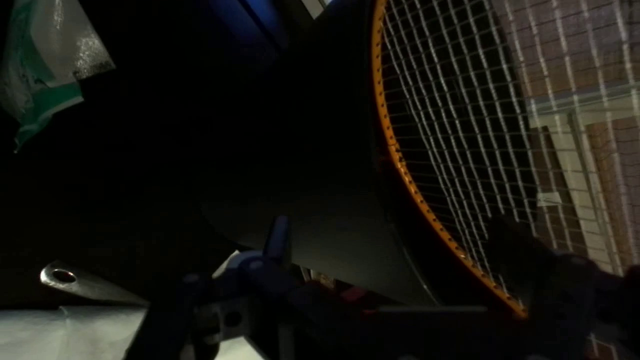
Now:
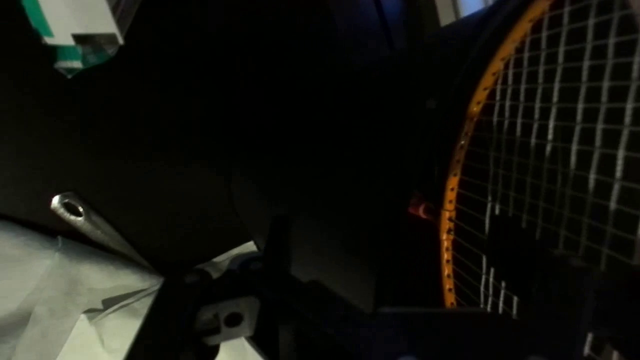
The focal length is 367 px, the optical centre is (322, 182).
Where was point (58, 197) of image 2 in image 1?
[45, 270]
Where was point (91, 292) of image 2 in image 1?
[113, 345]
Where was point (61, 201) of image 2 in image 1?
[50, 272]
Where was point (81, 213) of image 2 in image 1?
[73, 277]
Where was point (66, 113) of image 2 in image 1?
[25, 188]
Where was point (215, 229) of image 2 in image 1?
[200, 250]
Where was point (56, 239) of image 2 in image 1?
[59, 309]
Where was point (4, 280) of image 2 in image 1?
out of view
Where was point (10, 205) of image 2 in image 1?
[1, 293]
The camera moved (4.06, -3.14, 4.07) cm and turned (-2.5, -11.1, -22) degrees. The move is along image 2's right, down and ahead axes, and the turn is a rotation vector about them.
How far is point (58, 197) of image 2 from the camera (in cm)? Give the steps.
In image 1: (45, 270)
Lens distortion: small
Without the rotation = (45, 270) rotated by (2.5, 11.1, 22) degrees = (135, 160)
Shift in x = 135 - 58 = 77 px
Pixels from centre = 135 - 322 = -187 px
Depth = (focal length * move right - pixels from centre * move ahead) / shift = (367 * 4.06 - (-187) * 4.07) / 77 = (1490.02 - (-761.09)) / 77 = 2251.11 / 77 = 29.2 cm
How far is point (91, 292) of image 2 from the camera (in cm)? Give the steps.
In image 1: (113, 345)
Lens distortion: small
Without the rotation = (113, 345) rotated by (2.5, 11.1, 22) degrees = (163, 245)
Shift in x = 163 - 91 = 72 px
Pixels from centre = 163 - 322 = -159 px
Depth = (focal length * move right - pixels from centre * move ahead) / shift = (367 * 4.06 - (-159) * 4.07) / 72 = (1490.02 - (-647.13)) / 72 = 2137.15 / 72 = 29.7 cm
